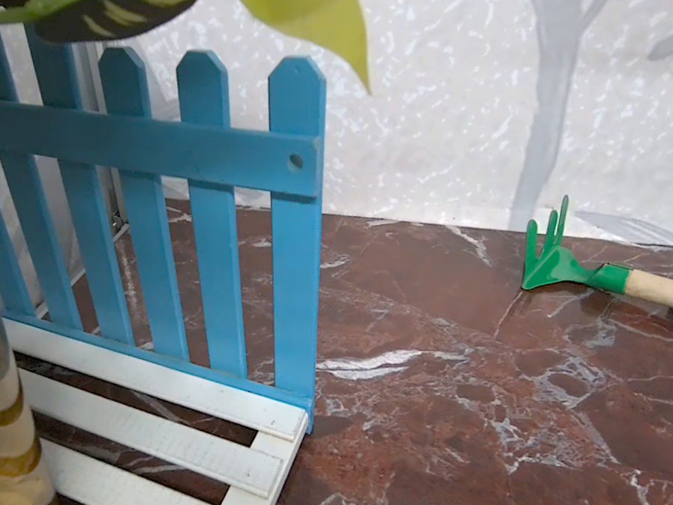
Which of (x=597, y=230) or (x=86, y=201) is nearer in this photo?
(x=86, y=201)

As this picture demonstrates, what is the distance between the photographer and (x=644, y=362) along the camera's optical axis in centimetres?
32.5

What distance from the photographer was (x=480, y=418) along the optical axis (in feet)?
0.914

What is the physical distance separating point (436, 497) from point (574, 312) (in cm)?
18.2

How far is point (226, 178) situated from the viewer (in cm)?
20.3

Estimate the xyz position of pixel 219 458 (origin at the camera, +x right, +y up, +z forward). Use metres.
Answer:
(-0.055, -0.090, 0.220)

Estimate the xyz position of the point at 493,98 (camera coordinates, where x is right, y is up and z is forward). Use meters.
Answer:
(0.122, 0.114, 0.448)

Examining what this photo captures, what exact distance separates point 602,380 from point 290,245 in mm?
207

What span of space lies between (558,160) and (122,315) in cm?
37.3

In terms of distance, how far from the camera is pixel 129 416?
0.768 ft

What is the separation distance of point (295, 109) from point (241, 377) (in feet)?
0.440

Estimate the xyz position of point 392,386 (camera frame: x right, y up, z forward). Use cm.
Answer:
(3.0, -7.3, 29.2)

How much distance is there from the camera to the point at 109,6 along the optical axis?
0.118m

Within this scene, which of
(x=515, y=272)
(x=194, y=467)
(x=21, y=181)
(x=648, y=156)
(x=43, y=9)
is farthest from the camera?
(x=648, y=156)

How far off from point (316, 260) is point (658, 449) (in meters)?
0.198

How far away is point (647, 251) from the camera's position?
0.432 meters

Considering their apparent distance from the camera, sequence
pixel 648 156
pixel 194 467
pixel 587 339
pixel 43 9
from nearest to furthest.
pixel 43 9 < pixel 194 467 < pixel 587 339 < pixel 648 156

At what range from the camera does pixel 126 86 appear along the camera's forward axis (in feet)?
0.655

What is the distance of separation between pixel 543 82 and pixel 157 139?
0.339 m

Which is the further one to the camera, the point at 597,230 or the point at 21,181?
the point at 597,230

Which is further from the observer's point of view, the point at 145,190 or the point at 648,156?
the point at 648,156

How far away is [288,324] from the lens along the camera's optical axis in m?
0.233

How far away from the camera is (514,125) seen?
456mm
